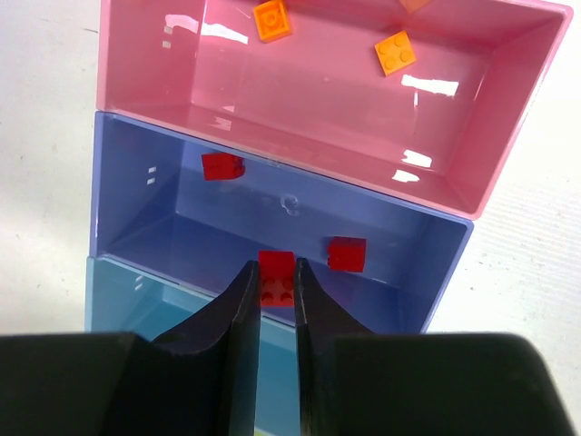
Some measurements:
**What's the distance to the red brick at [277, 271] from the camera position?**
0.144 m

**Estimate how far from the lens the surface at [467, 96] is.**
0.184 m

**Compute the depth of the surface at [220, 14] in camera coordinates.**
0.201 m

